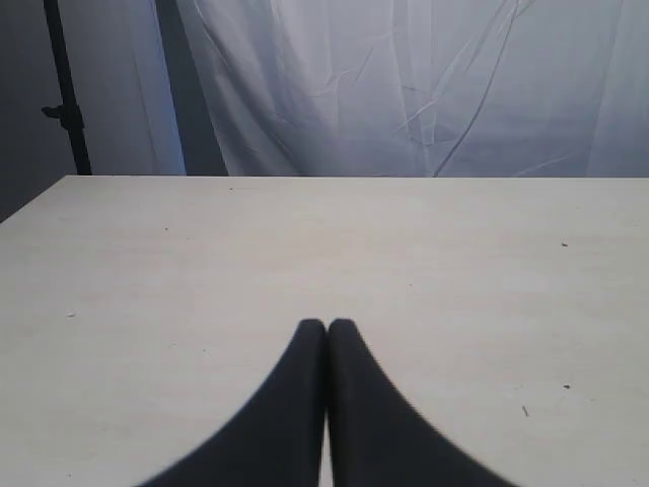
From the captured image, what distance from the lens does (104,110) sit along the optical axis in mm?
985

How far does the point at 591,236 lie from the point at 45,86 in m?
0.943

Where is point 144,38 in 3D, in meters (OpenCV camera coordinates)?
(-0.333, -0.340, 0.938)

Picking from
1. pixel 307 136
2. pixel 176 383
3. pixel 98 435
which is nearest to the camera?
pixel 98 435

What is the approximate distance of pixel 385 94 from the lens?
795 millimetres

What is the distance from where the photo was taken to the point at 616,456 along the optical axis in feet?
1.010

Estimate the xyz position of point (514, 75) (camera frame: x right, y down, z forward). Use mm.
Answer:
(289, -218, 759)

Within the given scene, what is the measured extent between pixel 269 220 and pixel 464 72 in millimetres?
400

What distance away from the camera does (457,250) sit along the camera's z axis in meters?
0.523

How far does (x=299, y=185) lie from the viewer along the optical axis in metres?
0.674

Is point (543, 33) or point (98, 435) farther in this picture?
point (543, 33)

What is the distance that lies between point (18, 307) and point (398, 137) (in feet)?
1.922

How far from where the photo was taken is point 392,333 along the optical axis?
41.1 centimetres

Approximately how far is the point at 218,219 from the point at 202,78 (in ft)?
1.298

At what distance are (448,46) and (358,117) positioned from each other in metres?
0.173

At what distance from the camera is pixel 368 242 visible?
53.9cm

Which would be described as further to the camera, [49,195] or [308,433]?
[49,195]

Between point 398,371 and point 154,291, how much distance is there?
23.8cm

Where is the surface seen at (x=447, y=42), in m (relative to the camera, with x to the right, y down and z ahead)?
(0.185, -0.264, 0.745)

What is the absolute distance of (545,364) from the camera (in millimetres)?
376

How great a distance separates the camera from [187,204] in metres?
0.630

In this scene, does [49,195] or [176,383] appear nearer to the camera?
[176,383]

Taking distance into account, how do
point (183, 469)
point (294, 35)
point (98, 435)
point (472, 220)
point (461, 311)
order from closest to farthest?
point (183, 469)
point (98, 435)
point (461, 311)
point (472, 220)
point (294, 35)
